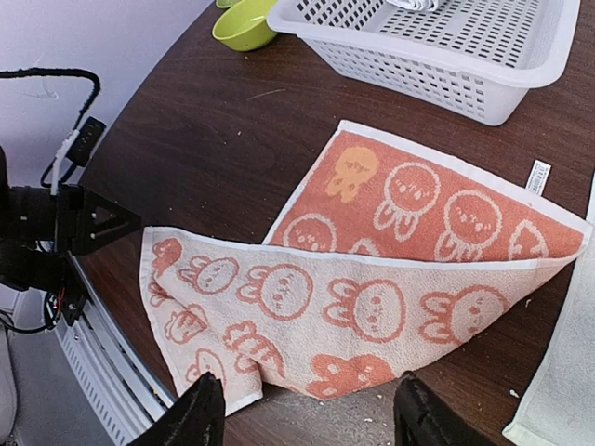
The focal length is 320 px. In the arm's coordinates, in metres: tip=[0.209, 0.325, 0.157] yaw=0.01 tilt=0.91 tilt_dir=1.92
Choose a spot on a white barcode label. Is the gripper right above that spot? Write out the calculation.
White barcode label: pixel (535, 183)
Going straight down, the gripper lands at: (381, 367)
Offset right in the picture ≈ 0.148 m
Offset up in the picture ≈ 0.126 m
Picture right, in the arm's axes = (cos(yaw), sin(yaw)) = (cos(0.01), sin(0.01)) = (1.000, 0.010)
Picture up, in the arm's axes = (-sin(yaw), cos(yaw)) = (-0.010, 1.000)
Move = offset right × picture right + offset up × picture up = 0.148 × (1.000, 0.010) + 0.126 × (-0.010, 1.000) = (0.147, 0.127) m
Goal = tip + move = (0.209, 0.325) + (0.147, 0.127) = (0.356, 0.452) m
Distance to move = √(0.147² + 0.127²) = 0.194 m
Lined up (within 0.02 m)? 0.194 ≥ 0.02, so no
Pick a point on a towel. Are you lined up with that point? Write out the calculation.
Towel: pixel (402, 246)
Going straight down, the gripper lands at: (381, 367)
Offset right in the picture ≈ 0.023 m
Offset up in the picture ≈ 0.093 m
Picture right, in the arm's axes = (cos(yaw), sin(yaw)) = (cos(0.01), sin(0.01)) = (1.000, 0.010)
Picture up, in the arm's axes = (-sin(yaw), cos(yaw)) = (-0.010, 1.000)
Move = offset right × picture right + offset up × picture up = 0.023 × (1.000, 0.010) + 0.093 × (-0.010, 1.000) = (0.022, 0.093) m
Goal = tip + move = (0.209, 0.325) + (0.022, 0.093) = (0.231, 0.418) m
Distance to move = √(0.022² + 0.093²) = 0.096 m
Lined up (within 0.02 m)? 0.096 ≥ 0.02, so no
